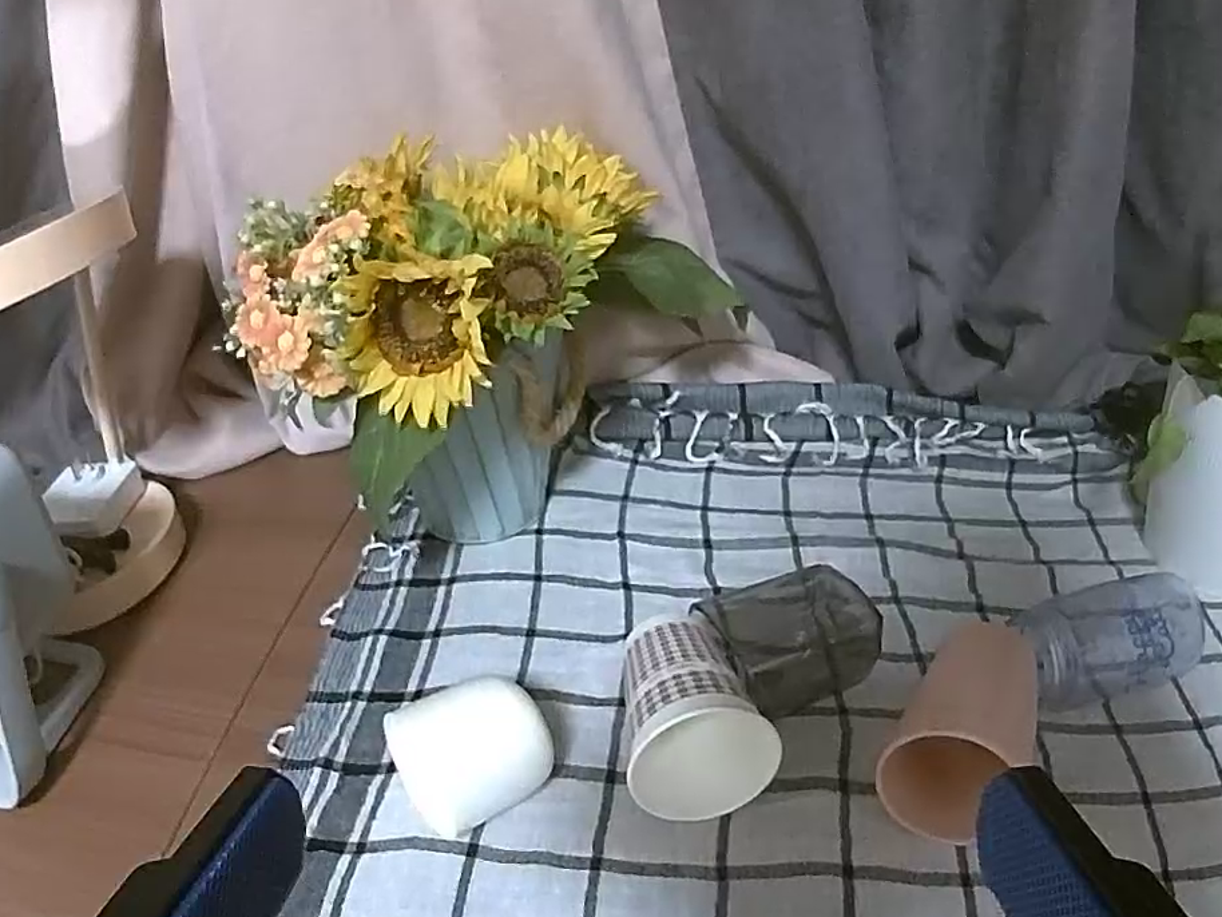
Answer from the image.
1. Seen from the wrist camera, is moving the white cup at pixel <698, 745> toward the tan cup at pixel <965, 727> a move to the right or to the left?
right
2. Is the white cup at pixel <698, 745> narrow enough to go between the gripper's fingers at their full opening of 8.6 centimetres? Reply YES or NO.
YES
